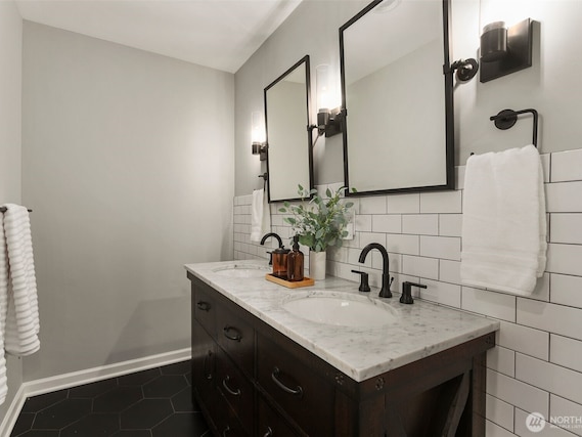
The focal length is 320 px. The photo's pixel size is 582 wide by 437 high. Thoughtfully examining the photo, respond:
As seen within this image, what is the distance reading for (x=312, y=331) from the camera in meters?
0.89

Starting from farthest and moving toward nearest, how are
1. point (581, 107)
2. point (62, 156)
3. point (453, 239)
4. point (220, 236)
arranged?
point (220, 236)
point (62, 156)
point (453, 239)
point (581, 107)

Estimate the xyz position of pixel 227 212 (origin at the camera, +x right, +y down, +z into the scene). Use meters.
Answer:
(-0.57, -0.06, 2.84)

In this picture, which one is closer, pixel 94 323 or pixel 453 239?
pixel 453 239

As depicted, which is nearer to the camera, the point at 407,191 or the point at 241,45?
the point at 407,191

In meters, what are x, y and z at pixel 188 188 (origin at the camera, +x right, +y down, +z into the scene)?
(-0.86, -0.25, 2.67)

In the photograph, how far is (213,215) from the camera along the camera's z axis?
278 cm

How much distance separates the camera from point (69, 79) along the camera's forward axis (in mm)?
2240

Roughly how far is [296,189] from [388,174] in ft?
2.40

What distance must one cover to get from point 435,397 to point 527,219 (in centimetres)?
59

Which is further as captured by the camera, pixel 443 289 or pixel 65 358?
pixel 65 358

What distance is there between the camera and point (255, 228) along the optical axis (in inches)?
90.6

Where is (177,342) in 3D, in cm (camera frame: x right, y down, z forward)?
(-95, 103, 264)

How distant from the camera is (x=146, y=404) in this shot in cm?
203

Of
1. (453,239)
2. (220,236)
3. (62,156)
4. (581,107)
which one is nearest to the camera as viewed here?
(581,107)

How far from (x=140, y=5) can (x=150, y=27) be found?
22 cm

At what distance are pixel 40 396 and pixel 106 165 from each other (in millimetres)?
1638

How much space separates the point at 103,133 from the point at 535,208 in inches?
103

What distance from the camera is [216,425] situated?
5.28ft

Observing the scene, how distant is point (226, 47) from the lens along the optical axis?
243 cm

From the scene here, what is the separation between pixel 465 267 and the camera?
3.27 ft

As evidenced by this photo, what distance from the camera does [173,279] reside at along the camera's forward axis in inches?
103

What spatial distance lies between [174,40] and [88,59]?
2.07ft
